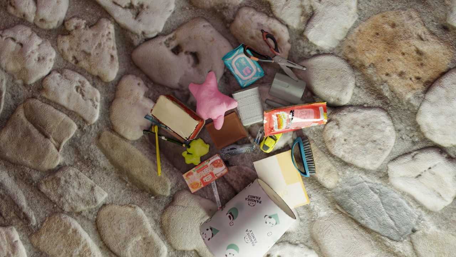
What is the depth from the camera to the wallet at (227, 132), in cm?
114.6
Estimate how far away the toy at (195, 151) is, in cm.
116.4
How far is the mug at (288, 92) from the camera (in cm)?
109.4
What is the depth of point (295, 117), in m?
1.040
